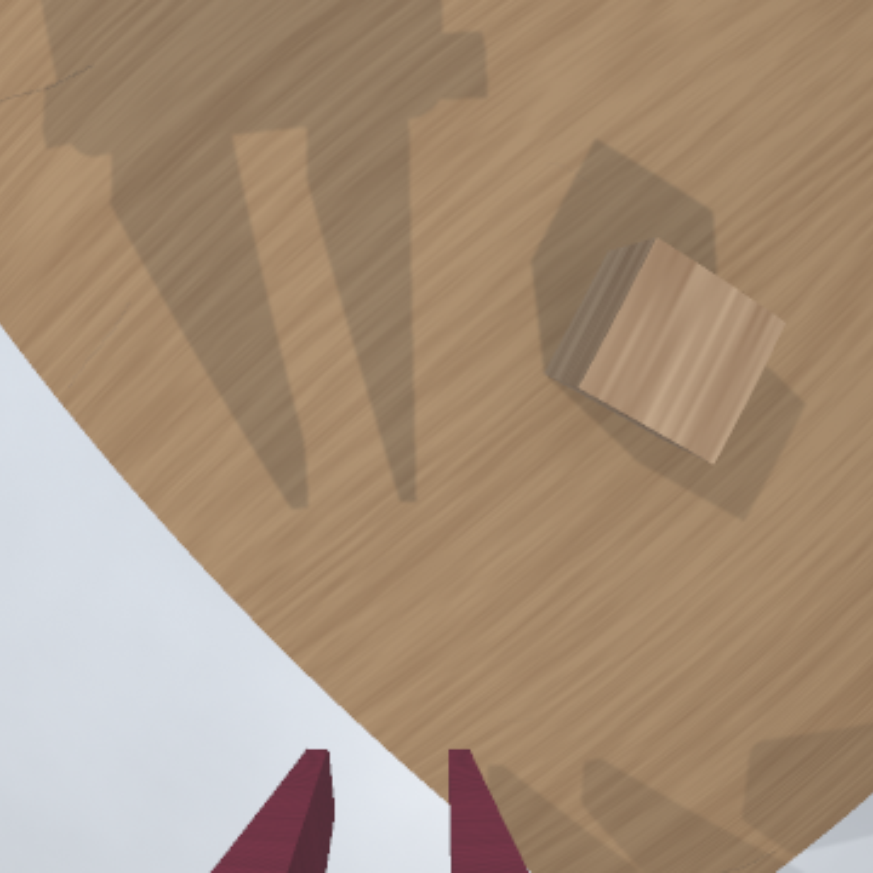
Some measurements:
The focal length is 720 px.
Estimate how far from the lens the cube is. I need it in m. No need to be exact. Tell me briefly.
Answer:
Approximately 0.14 meters.
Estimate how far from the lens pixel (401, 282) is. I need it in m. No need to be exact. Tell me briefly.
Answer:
Approximately 0.17 meters.
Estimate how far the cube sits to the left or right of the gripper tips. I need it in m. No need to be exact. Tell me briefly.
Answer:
My estimate is 0.05 meters to the right.
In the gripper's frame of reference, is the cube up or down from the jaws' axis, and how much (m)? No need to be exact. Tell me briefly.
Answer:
0.08 meters up in the wrist view.
